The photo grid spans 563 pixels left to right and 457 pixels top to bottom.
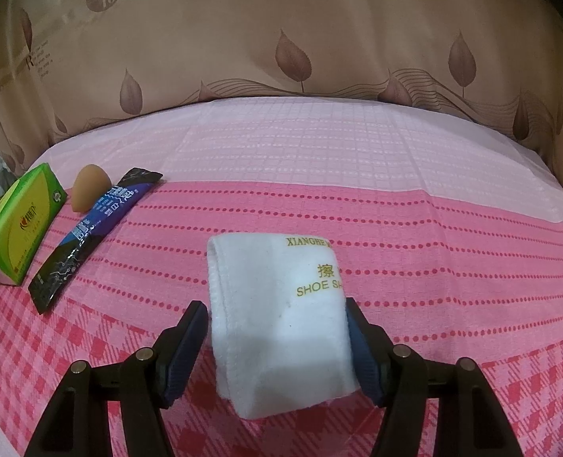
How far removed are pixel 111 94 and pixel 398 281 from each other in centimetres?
52.4

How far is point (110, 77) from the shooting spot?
30.4cm

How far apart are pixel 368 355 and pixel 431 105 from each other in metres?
0.376

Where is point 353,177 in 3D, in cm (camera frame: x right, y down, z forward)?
(5.8, -4.2, 19.1)

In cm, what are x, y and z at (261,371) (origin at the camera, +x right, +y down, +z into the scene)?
(-0.7, 5.5, 8.3)

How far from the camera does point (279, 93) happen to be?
33.2 cm

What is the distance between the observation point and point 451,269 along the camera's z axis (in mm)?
127

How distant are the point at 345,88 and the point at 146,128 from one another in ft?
1.002

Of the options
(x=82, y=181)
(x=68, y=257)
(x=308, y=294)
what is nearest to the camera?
(x=308, y=294)

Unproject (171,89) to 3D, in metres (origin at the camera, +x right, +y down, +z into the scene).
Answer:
(-0.178, -0.233, 0.327)

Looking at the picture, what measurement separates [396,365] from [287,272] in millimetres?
59

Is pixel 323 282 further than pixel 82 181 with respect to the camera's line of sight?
No

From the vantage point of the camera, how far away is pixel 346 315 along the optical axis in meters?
0.098

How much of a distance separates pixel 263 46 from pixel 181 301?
1.074ft

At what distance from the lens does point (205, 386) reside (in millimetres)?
96

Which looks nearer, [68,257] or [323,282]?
[323,282]

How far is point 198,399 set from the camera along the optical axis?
0.091 meters

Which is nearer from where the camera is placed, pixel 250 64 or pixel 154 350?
pixel 154 350

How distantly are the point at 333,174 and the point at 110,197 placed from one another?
0.660 feet

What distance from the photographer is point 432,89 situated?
271 mm

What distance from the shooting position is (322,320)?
3.72 inches

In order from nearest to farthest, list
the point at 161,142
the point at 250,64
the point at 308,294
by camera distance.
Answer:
1. the point at 308,294
2. the point at 161,142
3. the point at 250,64

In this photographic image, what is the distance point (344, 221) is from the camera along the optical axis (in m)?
0.160
